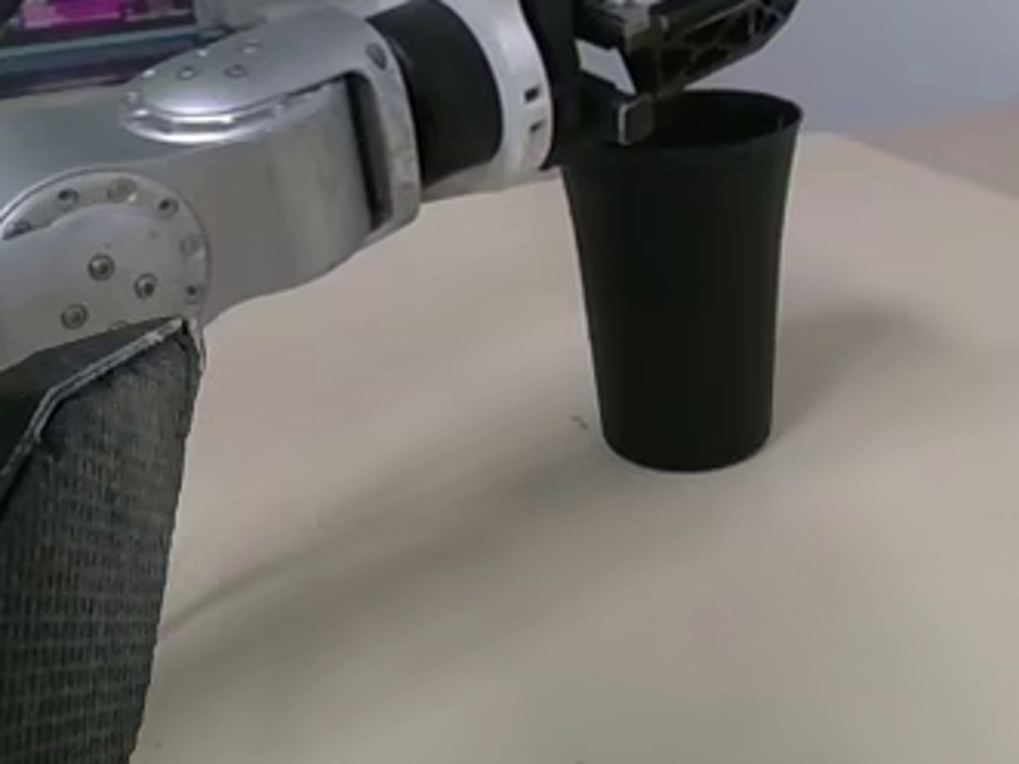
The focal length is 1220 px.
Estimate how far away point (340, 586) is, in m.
0.365
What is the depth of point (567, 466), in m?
0.420
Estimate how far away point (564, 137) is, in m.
0.337
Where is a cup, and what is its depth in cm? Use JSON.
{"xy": [675, 321], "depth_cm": 38.6}
